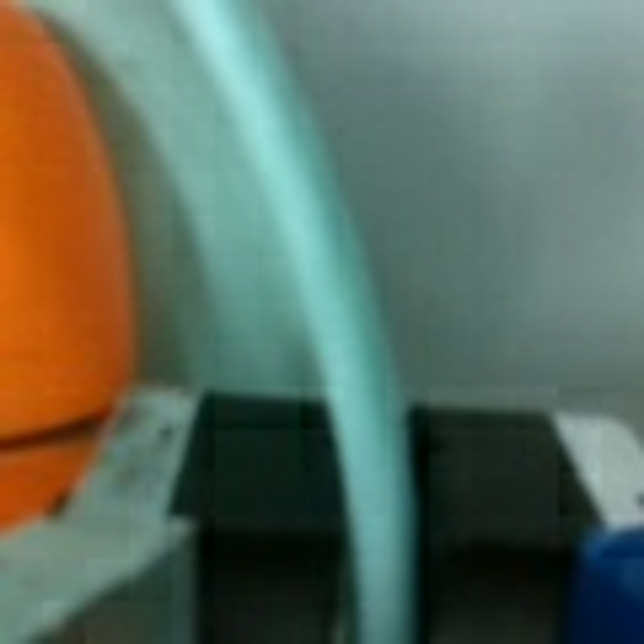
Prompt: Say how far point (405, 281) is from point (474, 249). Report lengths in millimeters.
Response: 10 millimetres

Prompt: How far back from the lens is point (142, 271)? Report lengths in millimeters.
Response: 107 millimetres

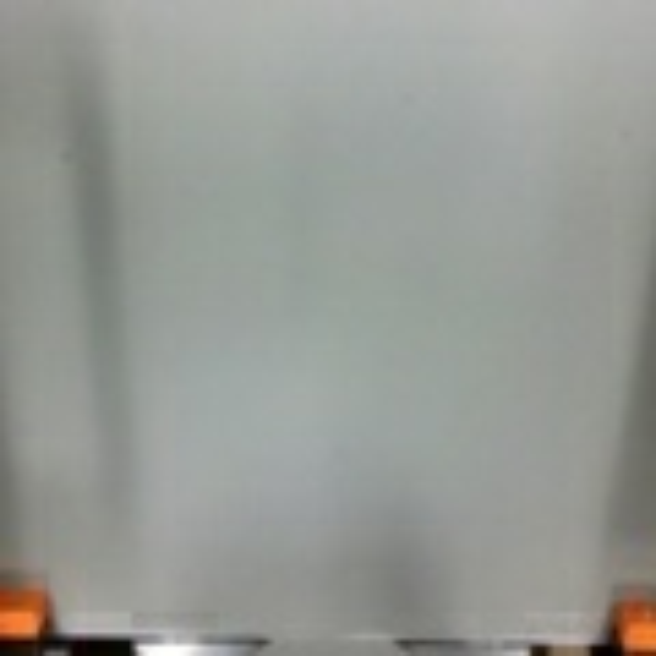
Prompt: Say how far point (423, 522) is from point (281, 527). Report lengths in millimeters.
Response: 64 millimetres

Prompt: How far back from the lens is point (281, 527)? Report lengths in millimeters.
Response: 370 millimetres

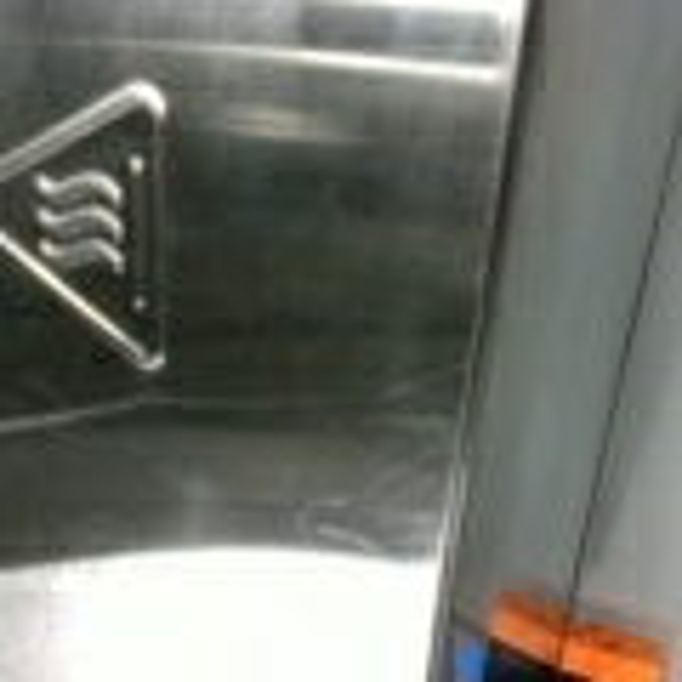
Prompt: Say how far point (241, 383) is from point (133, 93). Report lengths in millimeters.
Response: 36 millimetres

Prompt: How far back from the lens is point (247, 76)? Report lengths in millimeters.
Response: 94 millimetres

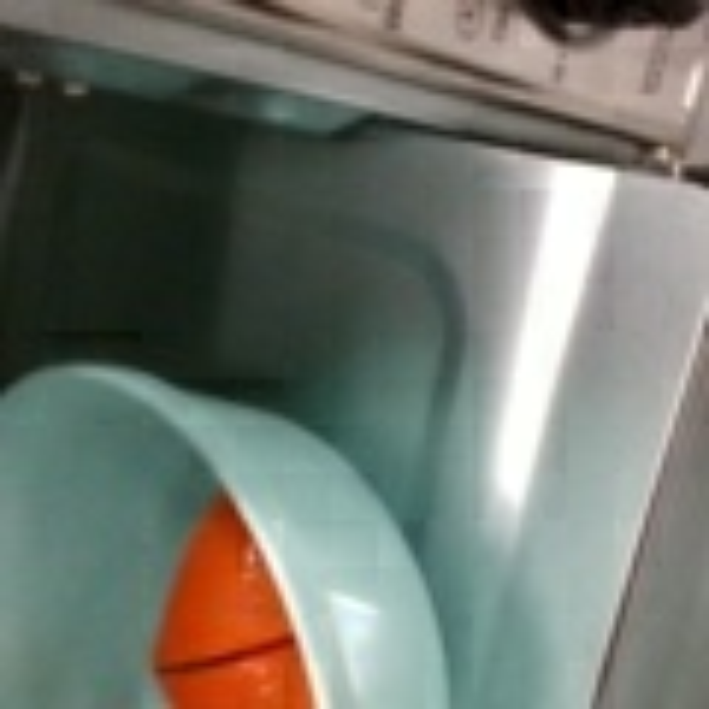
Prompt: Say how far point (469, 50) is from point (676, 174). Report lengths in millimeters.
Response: 80 millimetres

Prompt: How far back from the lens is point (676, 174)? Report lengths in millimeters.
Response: 210 millimetres

